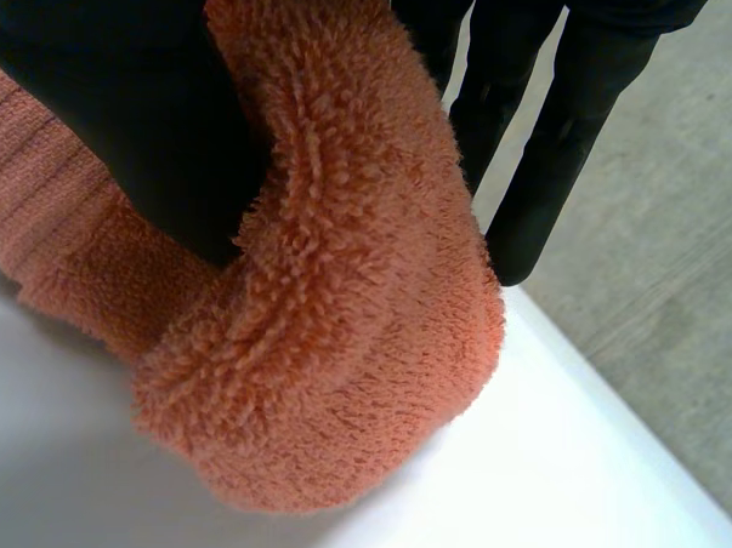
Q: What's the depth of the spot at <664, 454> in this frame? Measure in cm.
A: about 50.1 cm
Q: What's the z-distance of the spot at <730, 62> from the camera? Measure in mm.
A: about 564 mm
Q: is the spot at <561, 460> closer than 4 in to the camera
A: no
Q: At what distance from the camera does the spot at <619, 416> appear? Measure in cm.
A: about 47.7 cm
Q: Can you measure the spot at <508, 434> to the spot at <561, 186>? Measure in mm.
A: about 156 mm
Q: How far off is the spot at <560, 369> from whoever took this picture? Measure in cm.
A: about 44.2 cm
